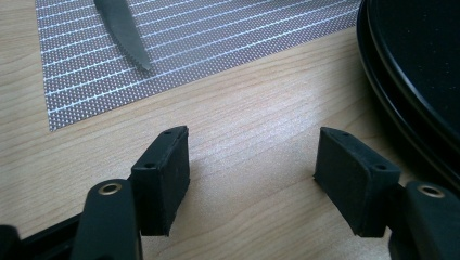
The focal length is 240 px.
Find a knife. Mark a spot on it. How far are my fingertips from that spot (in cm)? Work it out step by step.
Where the fingertips would meet: at (250, 146), depth ≈ 11.4 cm
Knife: at (120, 24), depth ≈ 15.3 cm
Ahead = object depth − fingertip depth = 15.3 − 11.4 = 3.9 cm
Right of the fingertips ≈ -8.1 cm
Down from the fingertips ≈ -7.7 cm
Distance = √(ahead² + right² + down²) = √(3.9² + (-8.1)² + (-7.7)²) = 11.8 cm
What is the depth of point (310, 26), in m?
0.160
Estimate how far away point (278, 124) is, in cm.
12.1
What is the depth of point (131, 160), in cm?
11.0
